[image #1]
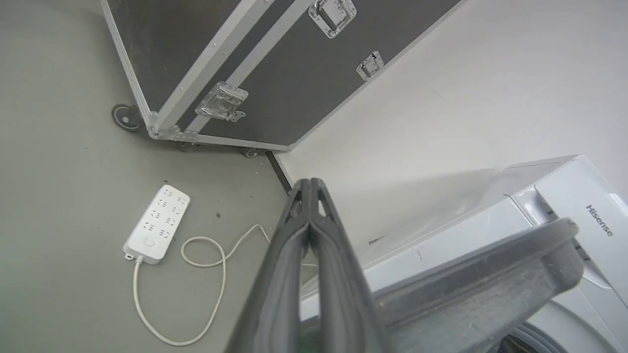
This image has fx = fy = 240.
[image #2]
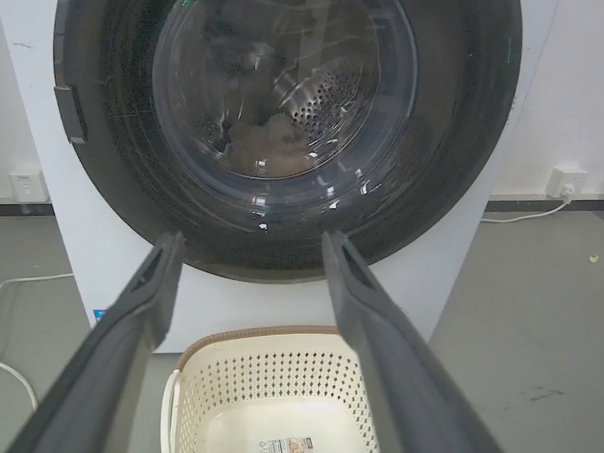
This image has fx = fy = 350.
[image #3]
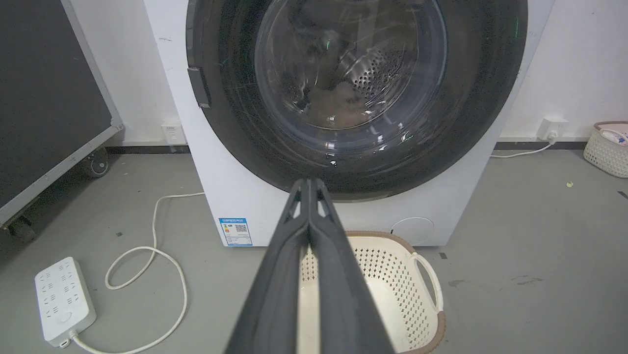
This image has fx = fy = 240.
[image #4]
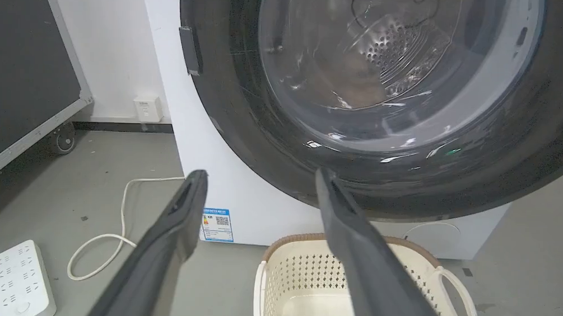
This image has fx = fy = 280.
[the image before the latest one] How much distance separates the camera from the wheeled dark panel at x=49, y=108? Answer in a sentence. The distance between the camera and the wheeled dark panel at x=49, y=108 comes out to 74.1 centimetres.
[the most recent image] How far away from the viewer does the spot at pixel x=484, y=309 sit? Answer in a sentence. The distance between the lens and the spot at pixel x=484, y=309 is 54.9 centimetres.
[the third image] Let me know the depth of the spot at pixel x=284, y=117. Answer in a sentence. In camera coordinates, the spot at pixel x=284, y=117 has a depth of 46.2 centimetres.
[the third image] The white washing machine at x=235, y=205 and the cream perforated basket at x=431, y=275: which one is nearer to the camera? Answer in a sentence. Checking the white washing machine at x=235, y=205 against the cream perforated basket at x=431, y=275, the one with less depth is the cream perforated basket.
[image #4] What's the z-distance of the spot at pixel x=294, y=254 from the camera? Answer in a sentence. From where the picture was taken, the spot at pixel x=294, y=254 is about 51.4 centimetres away.
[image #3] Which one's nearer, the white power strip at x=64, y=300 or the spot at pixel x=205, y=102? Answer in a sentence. Between the white power strip at x=64, y=300 and the spot at pixel x=205, y=102, the lens is nearest to the spot at pixel x=205, y=102.
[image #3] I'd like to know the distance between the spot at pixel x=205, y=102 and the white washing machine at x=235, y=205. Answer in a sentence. The direct distance between the spot at pixel x=205, y=102 and the white washing machine at x=235, y=205 works out to 26.5 centimetres.
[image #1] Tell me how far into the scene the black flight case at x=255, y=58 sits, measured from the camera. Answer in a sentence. Along the camera's viewing axis, the black flight case at x=255, y=58 is 66.5 centimetres out.
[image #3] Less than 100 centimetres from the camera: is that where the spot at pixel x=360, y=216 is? Yes.
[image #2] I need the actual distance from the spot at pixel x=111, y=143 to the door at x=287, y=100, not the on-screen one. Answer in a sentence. The distance separating the spot at pixel x=111, y=143 and the door at x=287, y=100 is roughly 22.0 centimetres.
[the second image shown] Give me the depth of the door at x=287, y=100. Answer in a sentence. The depth of the door at x=287, y=100 is 44.4 centimetres.
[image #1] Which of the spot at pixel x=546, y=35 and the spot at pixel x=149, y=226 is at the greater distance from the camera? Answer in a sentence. Comparing how far the spot at pixel x=546, y=35 and the spot at pixel x=149, y=226 are from the camera, the farther is the spot at pixel x=546, y=35.
